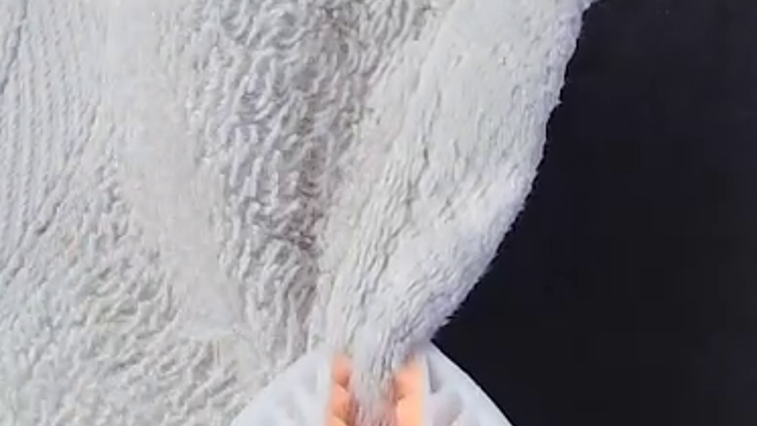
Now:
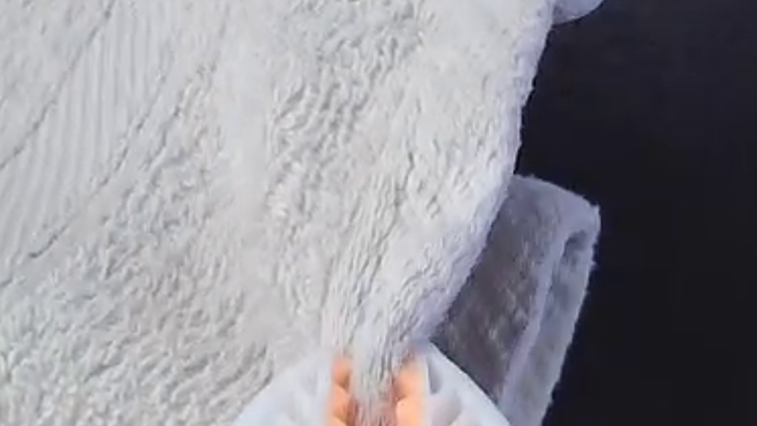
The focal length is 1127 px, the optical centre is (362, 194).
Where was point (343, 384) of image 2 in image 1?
moved
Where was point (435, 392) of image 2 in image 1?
moved
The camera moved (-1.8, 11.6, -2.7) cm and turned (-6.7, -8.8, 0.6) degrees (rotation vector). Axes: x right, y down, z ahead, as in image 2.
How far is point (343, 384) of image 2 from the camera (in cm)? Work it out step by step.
In image 1: it moved, so can't triangulate
Depth ≈ 13.3 cm
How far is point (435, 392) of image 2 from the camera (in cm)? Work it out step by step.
In image 1: it moved, so can't triangulate
Depth ≈ 12.7 cm
